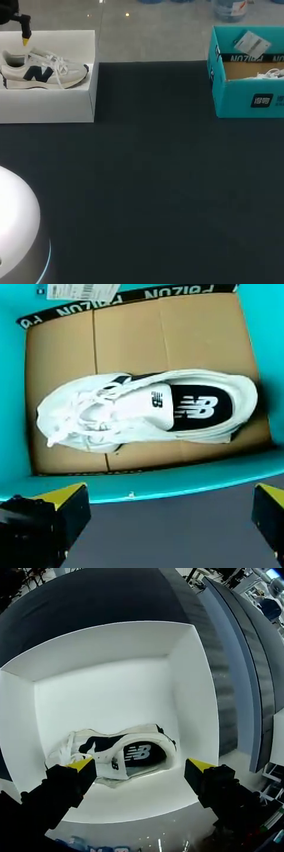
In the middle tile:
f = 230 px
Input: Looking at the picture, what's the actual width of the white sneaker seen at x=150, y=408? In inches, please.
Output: 2.9 in.
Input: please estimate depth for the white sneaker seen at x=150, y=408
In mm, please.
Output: 248 mm.
